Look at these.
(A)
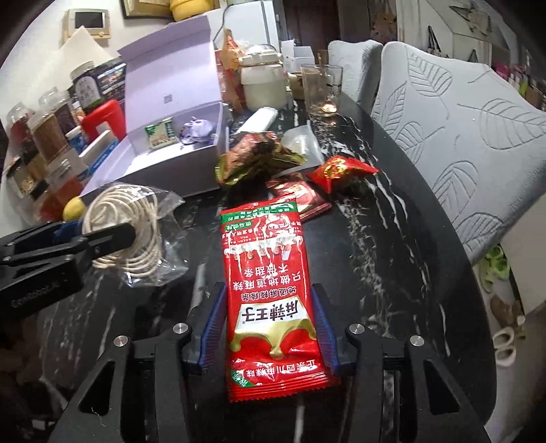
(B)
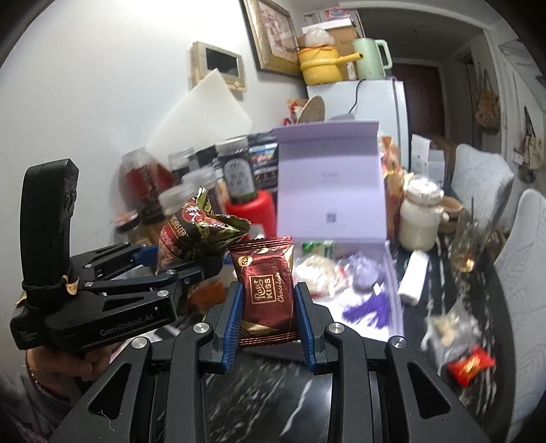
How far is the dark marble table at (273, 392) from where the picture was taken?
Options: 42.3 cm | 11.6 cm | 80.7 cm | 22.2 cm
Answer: 22.2 cm
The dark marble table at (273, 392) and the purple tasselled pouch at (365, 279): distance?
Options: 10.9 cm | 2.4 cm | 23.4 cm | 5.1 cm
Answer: 23.4 cm
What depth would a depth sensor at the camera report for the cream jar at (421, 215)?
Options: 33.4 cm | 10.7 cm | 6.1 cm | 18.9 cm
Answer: 33.4 cm
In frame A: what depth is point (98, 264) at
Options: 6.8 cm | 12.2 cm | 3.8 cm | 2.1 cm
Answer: 12.2 cm
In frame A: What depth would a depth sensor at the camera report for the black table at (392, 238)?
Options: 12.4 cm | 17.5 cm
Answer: 17.5 cm
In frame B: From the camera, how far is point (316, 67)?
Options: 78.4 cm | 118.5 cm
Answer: 78.4 cm
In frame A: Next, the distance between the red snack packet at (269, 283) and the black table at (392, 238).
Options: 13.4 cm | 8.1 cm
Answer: 13.4 cm
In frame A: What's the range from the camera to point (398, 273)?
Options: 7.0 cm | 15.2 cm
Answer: 15.2 cm
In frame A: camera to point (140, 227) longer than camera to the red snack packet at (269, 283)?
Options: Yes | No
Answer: Yes
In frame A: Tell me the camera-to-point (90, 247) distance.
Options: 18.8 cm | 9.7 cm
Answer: 9.7 cm
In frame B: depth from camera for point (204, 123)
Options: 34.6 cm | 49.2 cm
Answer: 49.2 cm
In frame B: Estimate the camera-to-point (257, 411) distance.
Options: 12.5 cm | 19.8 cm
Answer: 19.8 cm
